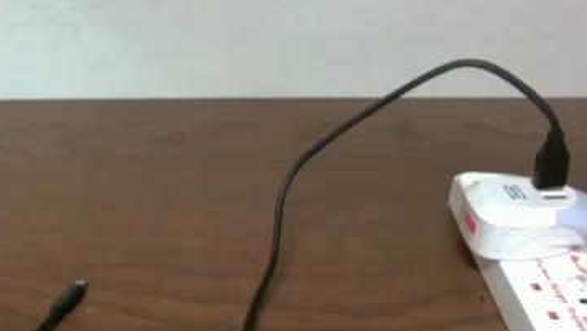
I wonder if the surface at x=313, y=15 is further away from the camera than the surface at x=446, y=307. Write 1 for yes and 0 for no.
1
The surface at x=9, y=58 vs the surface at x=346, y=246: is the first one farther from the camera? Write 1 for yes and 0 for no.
1
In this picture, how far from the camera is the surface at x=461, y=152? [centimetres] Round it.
51
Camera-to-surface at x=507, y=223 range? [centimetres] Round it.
32
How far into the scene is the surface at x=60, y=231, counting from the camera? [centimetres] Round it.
39
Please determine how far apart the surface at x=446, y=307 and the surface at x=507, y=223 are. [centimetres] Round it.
6
